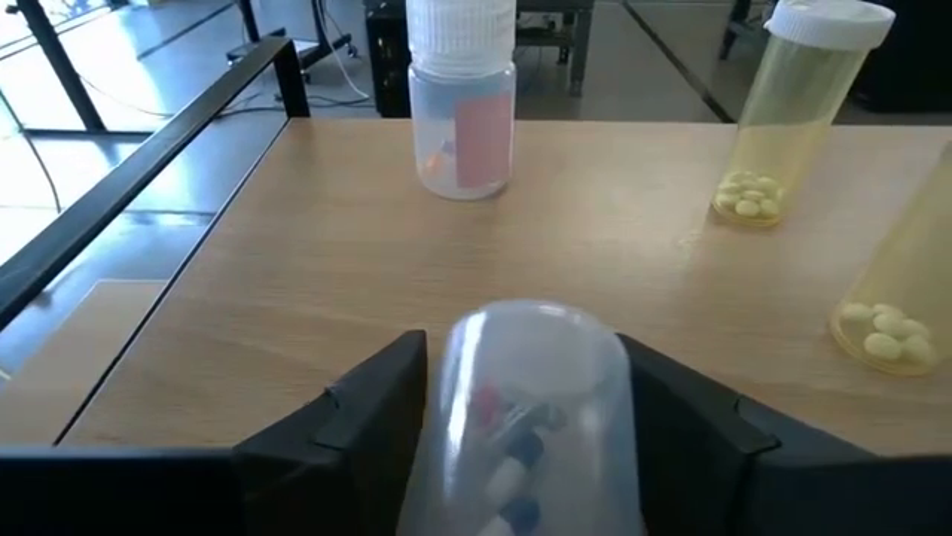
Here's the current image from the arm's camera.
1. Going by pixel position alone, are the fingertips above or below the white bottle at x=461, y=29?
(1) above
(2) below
2
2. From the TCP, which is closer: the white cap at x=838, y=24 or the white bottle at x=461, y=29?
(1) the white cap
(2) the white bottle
2
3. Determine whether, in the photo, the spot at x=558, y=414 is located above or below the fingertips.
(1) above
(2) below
2
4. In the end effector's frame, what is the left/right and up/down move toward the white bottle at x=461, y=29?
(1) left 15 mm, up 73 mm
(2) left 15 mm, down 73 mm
1
